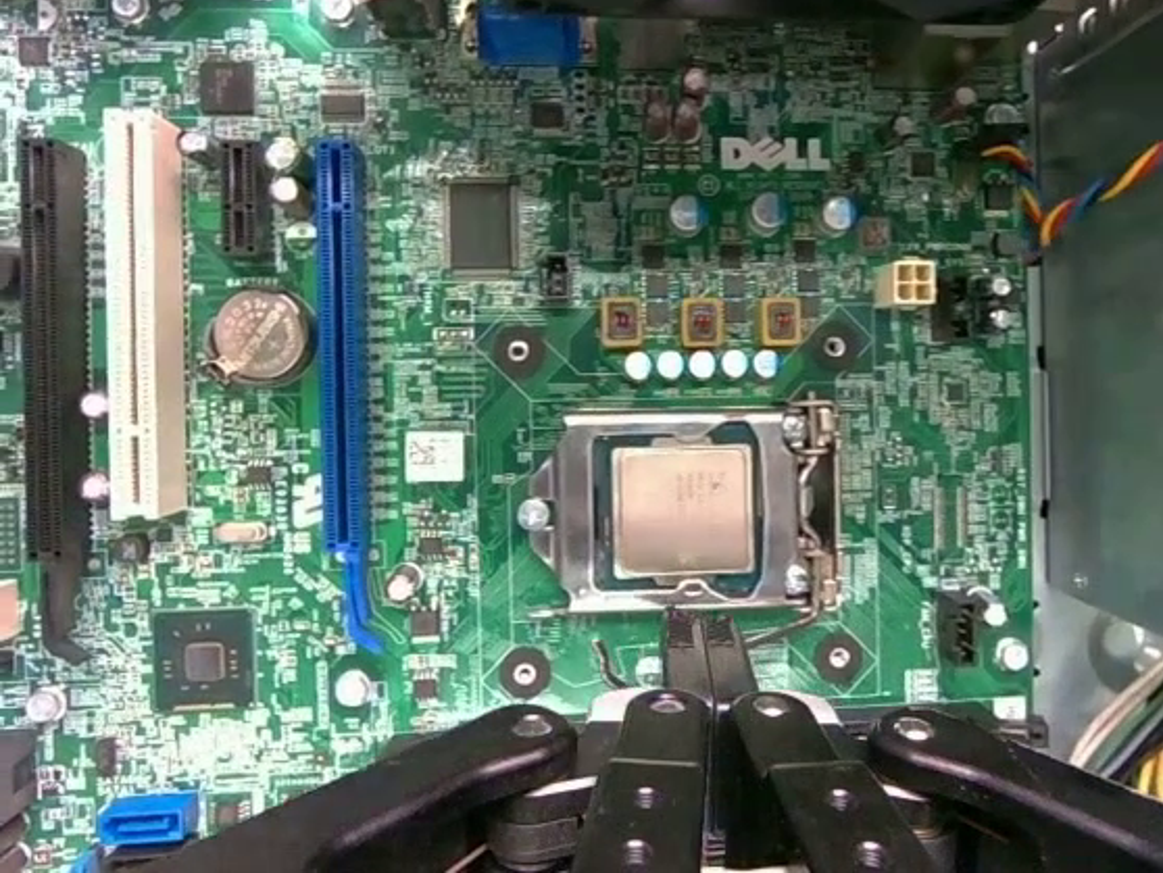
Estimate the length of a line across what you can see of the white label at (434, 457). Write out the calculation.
True size ≈ 1.3 cm
Edges: (405, 457), (463, 457)
Size in pixels = 463 − 405 = 58 px
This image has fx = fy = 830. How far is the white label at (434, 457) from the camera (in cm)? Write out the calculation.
Depth = focal length × true size / size in pixels = 830 × 1.3 / 58 = 18.6 cm
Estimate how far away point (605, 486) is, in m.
0.19
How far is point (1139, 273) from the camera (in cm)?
17.6
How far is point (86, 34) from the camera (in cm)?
18.3
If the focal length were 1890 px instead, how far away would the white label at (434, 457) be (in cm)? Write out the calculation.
Depth = focal length × true size / size in pixels = 1890 × 1.3 / 58 = 42.4 cm
